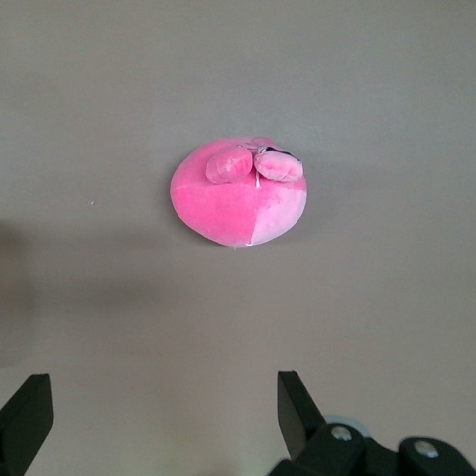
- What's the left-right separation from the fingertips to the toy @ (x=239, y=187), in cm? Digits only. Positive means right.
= +7.2
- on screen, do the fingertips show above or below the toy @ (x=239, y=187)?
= below
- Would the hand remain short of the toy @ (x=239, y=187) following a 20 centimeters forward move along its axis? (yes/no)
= yes
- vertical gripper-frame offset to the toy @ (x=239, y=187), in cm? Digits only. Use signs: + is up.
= +8.6
